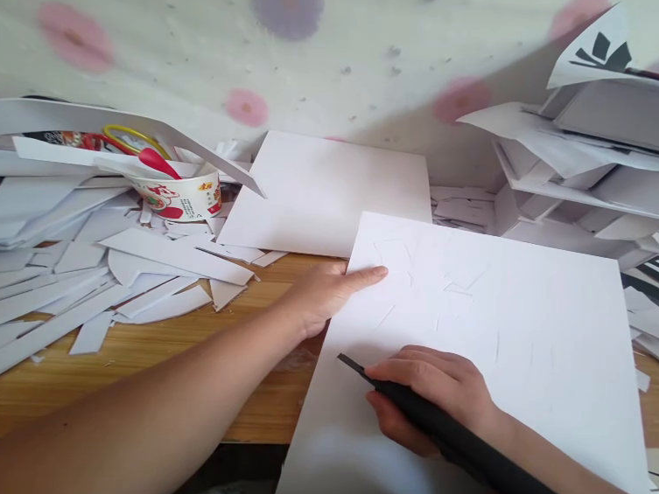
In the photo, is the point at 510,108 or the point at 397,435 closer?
the point at 397,435

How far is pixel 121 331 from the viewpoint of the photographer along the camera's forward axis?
11.04 inches

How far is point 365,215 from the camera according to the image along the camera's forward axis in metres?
0.298

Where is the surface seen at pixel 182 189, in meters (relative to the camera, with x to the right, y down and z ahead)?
(-0.197, -0.102, 0.398)

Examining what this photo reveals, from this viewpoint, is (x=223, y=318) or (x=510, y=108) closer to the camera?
(x=223, y=318)

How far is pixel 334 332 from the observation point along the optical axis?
0.239m

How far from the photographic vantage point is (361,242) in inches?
11.00

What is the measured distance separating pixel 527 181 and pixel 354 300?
31.0 cm

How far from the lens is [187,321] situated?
0.295 metres

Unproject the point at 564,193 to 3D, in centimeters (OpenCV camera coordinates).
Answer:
(30.8, -9.3, 33.9)

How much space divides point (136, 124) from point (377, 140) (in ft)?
1.292

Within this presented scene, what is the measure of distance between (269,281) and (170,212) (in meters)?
0.213

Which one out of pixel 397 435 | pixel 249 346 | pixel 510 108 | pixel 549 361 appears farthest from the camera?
pixel 510 108

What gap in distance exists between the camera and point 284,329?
8.61 inches

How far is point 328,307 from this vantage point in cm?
23.2

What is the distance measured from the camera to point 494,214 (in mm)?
515

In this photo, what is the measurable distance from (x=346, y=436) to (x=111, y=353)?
23.1 centimetres

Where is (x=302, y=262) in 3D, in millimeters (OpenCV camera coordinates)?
(-37, 30, 389)

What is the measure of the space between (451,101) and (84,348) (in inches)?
26.82

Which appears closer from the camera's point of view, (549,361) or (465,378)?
(465,378)

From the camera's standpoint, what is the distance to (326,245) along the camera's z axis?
40.9 centimetres

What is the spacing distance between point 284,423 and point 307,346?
0.274 feet

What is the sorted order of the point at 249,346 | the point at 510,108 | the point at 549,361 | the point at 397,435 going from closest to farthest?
the point at 397,435
the point at 249,346
the point at 549,361
the point at 510,108
